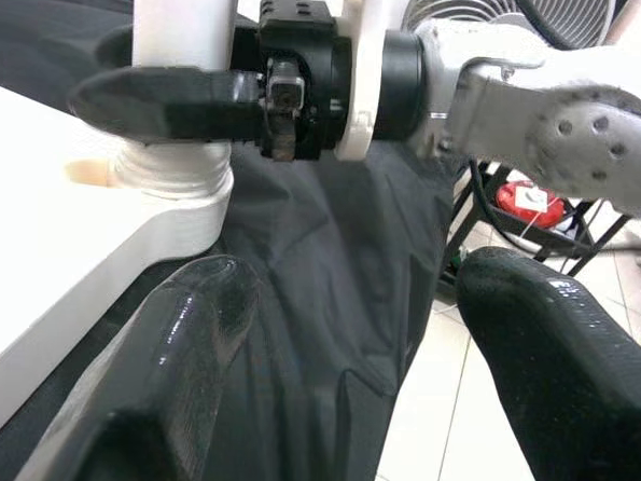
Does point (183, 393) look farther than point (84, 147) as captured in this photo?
No

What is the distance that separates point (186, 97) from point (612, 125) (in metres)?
0.159

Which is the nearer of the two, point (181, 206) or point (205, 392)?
point (205, 392)

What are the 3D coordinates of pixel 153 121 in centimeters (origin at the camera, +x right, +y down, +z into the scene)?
(-6.1, -4.4, 15.9)

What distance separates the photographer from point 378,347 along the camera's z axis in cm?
21.5

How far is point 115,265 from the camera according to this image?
0.557ft

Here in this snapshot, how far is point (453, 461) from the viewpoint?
92.5 cm

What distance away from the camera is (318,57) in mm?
159

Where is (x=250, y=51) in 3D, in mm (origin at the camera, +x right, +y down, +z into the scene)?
(-29, -78, 180)

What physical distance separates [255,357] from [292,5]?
14.1 centimetres

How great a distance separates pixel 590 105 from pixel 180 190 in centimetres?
17.1

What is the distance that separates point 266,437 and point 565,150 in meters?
0.162

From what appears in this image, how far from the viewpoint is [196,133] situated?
0.165 meters

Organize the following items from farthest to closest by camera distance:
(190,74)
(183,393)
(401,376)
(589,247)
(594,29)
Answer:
(589,247) → (594,29) → (401,376) → (190,74) → (183,393)

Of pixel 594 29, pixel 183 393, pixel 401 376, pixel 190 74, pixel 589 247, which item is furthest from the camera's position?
pixel 589 247

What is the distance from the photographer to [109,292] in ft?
0.561

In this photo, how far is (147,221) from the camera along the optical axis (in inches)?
7.16

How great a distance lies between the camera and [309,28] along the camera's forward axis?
15.7cm

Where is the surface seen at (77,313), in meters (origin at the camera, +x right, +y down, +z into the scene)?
(-0.087, 0.026, 0.154)

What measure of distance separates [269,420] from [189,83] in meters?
0.128

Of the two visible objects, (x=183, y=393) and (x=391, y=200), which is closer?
(x=183, y=393)

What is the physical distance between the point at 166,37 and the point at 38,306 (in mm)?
102

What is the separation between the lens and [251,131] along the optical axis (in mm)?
169
